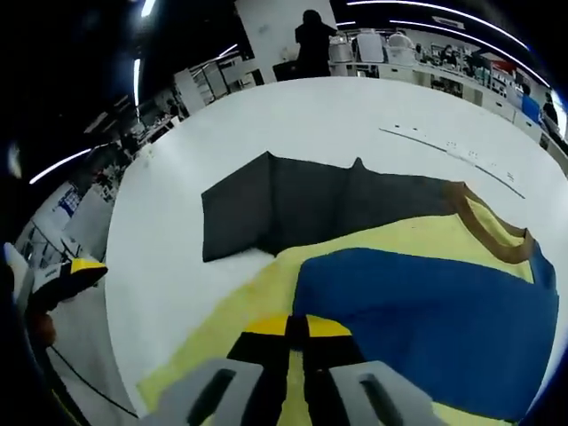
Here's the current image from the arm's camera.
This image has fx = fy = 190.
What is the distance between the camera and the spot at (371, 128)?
around 27.5 centimeters
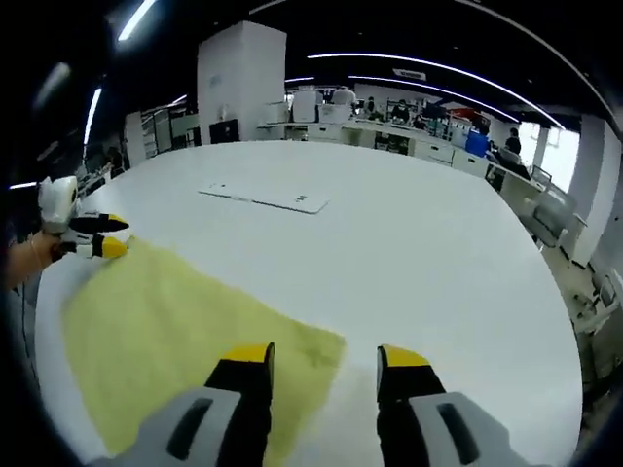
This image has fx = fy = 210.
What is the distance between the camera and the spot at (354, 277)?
around 19.9 centimeters
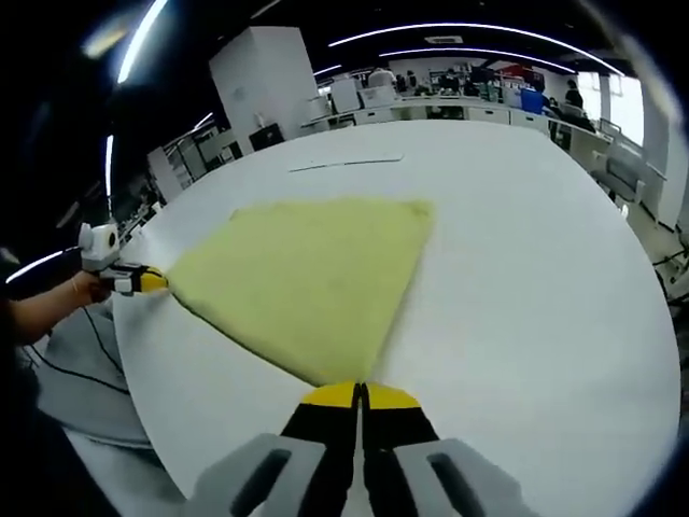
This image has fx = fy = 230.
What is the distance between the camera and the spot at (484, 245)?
around 19.1 centimeters
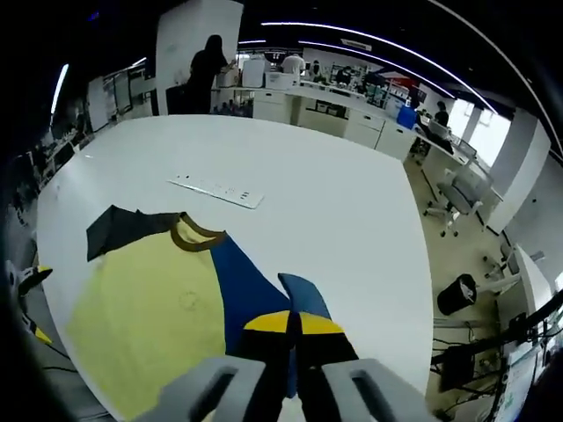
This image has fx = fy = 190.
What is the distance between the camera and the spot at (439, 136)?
around 156.0 centimeters
